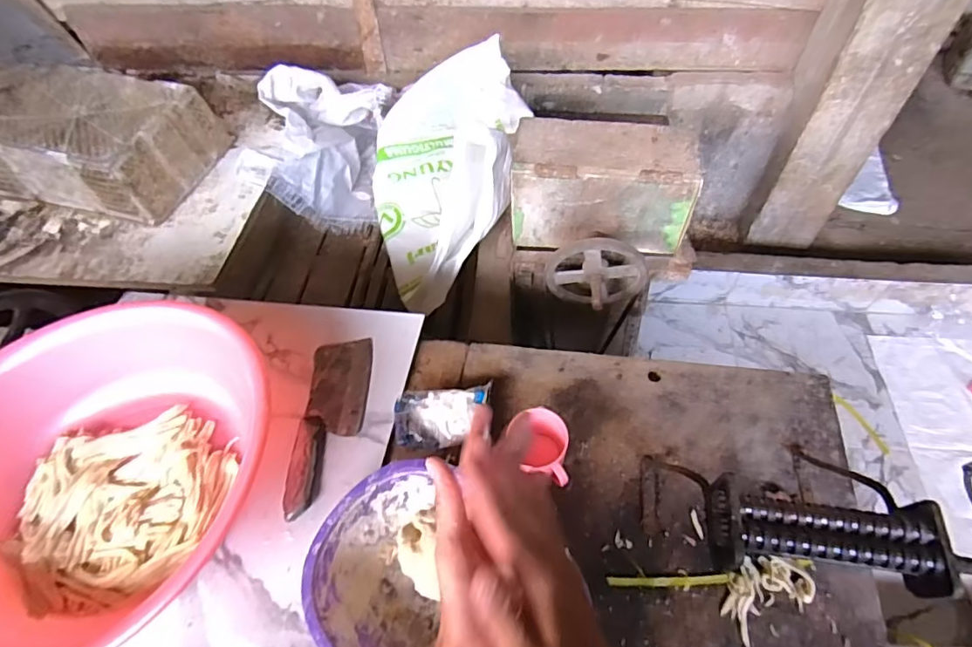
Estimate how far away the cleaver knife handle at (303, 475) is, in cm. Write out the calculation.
Edges: (310, 416), (295, 519)
True size ≈ 13.3 cm
Apparent size = √((310 - 295)² + (519 - 416)²) = 104 px
Focal length ≈ 520 px
Depth = focal length × true size / apparent size = 520 × 13.3 / 104 = 66.5 cm
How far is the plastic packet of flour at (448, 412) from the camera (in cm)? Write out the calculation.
Edges: (394, 411), (487, 401)
True size ≈ 12.5 cm
Apparent size = √((487 - 394)² + (411 - 401)²) = 94 px
Depth = focal length × true size / apparent size = 520 × 12.5 / 94 = 69.1 cm
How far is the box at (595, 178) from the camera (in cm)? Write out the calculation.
Edges: (511, 185), (702, 185)
True size ≈ 38.7 cm
Apparent size = 702 - 511 = 191 px
Depth = focal length × true size / apparent size = 520 × 38.7 / 191 = 105.4 cm
